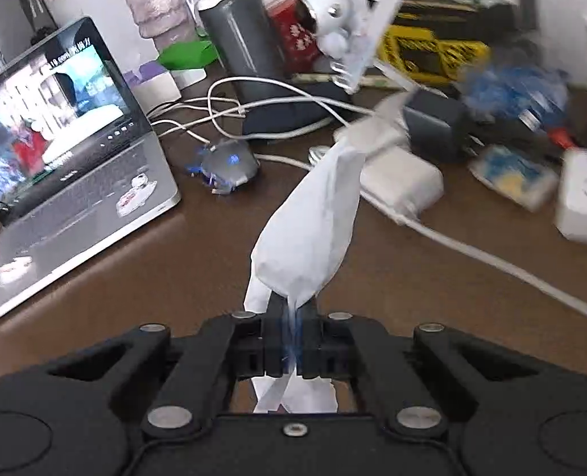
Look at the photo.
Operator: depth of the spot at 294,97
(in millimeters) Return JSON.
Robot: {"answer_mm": 470}
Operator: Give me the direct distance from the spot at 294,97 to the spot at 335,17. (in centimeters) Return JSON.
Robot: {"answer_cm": 16.4}
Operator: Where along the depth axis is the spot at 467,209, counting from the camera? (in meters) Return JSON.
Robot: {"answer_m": 0.323}
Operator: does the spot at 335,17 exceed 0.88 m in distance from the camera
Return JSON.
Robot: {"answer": false}
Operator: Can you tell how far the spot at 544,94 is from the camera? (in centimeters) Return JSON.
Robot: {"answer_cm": 33.9}
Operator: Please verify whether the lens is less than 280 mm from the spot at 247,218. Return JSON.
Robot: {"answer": false}
